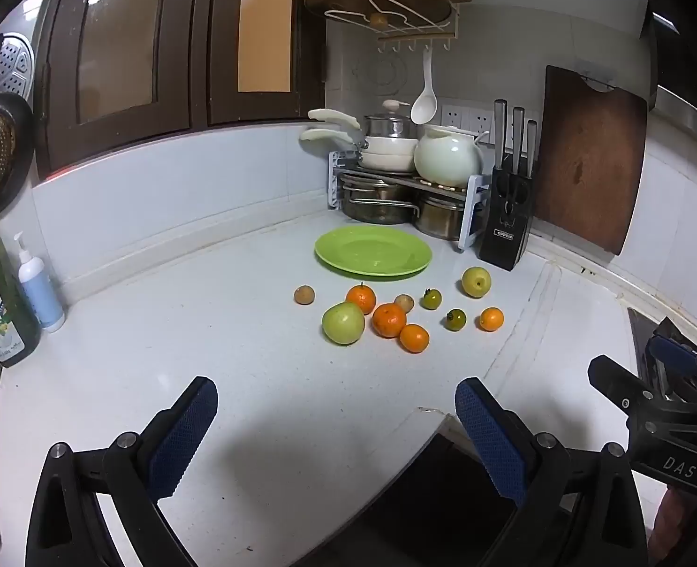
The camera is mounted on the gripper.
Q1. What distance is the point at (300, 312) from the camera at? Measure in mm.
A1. I'd estimate 392 millimeters.

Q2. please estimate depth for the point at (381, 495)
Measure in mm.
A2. That's 194 millimeters.

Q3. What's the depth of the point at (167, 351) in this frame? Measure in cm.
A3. It's 30.9 centimeters away.

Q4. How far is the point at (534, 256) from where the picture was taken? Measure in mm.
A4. Around 613 millimeters.

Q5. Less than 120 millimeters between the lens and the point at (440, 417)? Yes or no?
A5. No.

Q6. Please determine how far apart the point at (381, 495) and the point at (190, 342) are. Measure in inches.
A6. Roughly 11.3 inches in a straight line.

